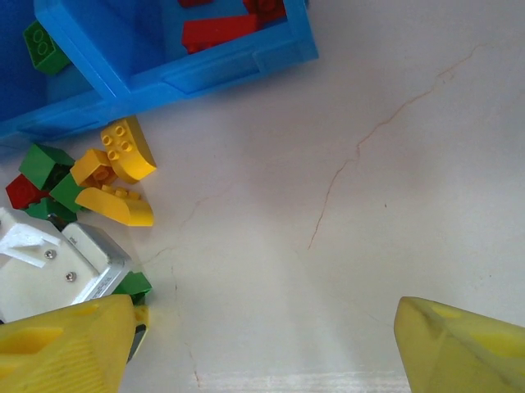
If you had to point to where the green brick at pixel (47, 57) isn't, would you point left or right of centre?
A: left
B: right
B
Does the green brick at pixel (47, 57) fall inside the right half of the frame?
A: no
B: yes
A
